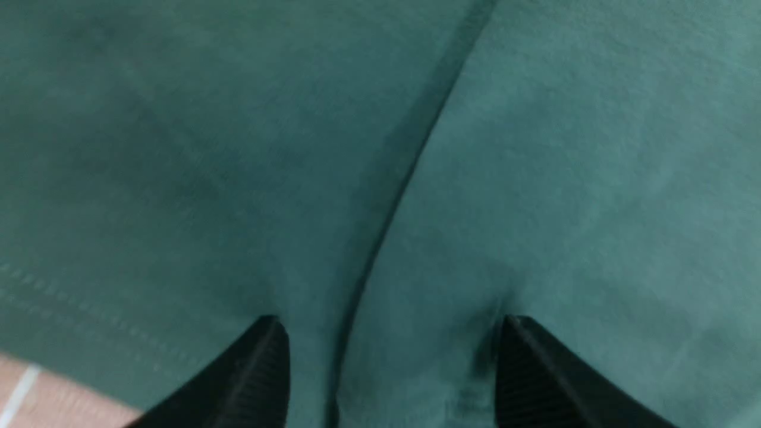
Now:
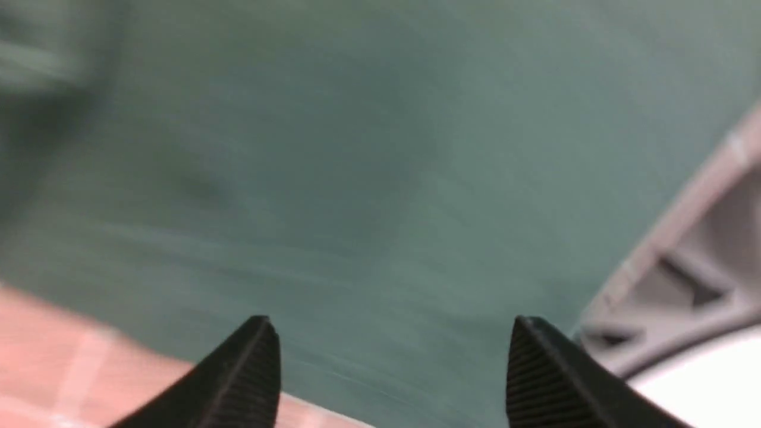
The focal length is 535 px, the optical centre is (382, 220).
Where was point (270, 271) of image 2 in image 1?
[412, 387]
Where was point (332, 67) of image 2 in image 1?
[568, 159]
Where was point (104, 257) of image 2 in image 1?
[204, 351]
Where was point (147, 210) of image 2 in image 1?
[276, 302]
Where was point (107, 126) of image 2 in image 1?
[251, 195]
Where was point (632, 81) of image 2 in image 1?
out of view
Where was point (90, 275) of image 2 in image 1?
[179, 371]
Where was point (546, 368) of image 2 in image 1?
on the gripper
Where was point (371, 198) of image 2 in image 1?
[564, 318]
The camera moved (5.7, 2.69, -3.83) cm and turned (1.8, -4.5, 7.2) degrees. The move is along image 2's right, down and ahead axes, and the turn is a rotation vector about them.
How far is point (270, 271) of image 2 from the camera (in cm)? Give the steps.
Same point in image 1: (412, 387)
Lens distortion: small
With the camera's turn undone = (412, 387) rotated by (-1.8, 4.5, -7.2) degrees = (477, 399)
Shift in x = 477 - 270 = 207 px
Pixels from centre = 477 - 382 = 95 px
Depth = (focal length * move right - pixels from centre * move ahead) / shift = (535 * 5.7 - 95 * (-3.83)) / 207 = (3049.5 - (-363.85)) / 207 = 3413.35 / 207 = 16.5 cm
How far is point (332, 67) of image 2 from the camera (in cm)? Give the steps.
Same point in image 1: (568, 159)
Lens distortion: small
With the camera's turn undone = (568, 159) rotated by (-1.8, 4.5, -7.2) degrees = (607, 148)
Shift in x = 607 - 332 = 275 px
Pixels from centre = 607 - 382 = 225 px
Depth = (focal length * move right - pixels from centre * move ahead) / shift = (535 * 5.7 - 225 * (-3.83)) / 275 = (3049.5 - (-861.75)) / 275 = 3911.25 / 275 = 14.2 cm
